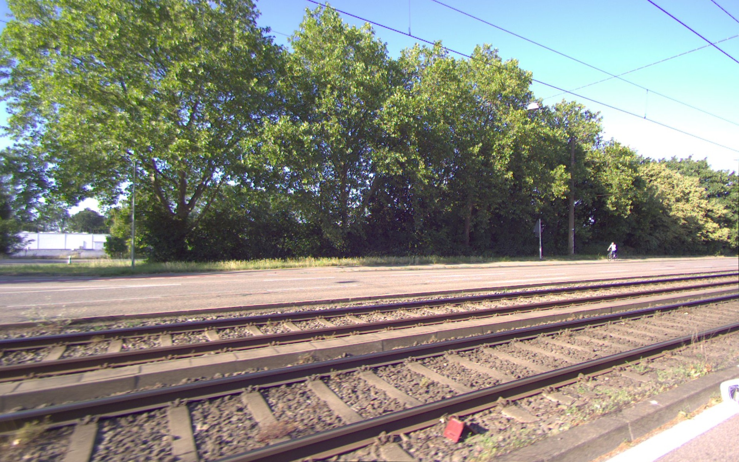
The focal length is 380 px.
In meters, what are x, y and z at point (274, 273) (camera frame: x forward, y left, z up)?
(17.65, 4.55, -1.75)

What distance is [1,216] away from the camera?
50.8 meters

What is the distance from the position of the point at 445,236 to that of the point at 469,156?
7.08 m

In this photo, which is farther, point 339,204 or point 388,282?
point 339,204

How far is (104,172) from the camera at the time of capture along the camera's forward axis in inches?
840

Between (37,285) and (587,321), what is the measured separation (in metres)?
15.8

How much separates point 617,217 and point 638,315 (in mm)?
39192

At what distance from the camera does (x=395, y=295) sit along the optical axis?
9534 mm

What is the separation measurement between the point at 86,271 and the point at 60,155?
7.47 metres

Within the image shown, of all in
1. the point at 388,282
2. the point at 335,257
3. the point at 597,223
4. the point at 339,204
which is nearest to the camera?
the point at 388,282

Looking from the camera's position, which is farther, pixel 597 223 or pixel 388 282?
pixel 597 223

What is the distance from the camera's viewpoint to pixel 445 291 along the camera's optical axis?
1037 centimetres

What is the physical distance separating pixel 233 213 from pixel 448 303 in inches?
918

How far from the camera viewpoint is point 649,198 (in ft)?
149

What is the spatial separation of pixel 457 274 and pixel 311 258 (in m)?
10.3

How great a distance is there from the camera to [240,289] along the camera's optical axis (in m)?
11.0

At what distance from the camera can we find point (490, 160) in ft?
109

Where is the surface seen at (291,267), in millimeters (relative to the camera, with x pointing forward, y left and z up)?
(20648, 4375, -1761)

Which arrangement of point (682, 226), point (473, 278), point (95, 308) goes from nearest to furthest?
point (95, 308) < point (473, 278) < point (682, 226)

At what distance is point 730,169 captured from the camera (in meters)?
58.7

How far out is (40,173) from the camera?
70.4 ft

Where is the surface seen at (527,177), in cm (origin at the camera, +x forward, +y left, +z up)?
(3119, -1278, 444)
